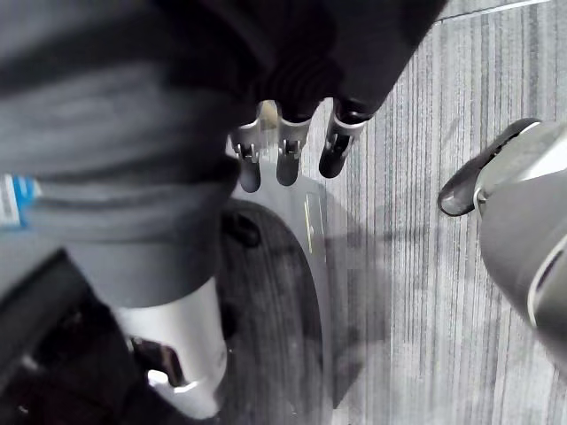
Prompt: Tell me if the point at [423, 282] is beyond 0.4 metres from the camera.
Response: Yes.

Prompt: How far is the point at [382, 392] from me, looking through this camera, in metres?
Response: It's about 0.590 metres away.

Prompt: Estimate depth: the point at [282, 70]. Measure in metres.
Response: 0.068 metres.

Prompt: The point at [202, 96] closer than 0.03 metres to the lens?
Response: No.

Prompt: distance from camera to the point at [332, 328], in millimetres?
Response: 612 millimetres from the camera.

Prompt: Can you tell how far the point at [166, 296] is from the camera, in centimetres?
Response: I'd say 6.5 centimetres.

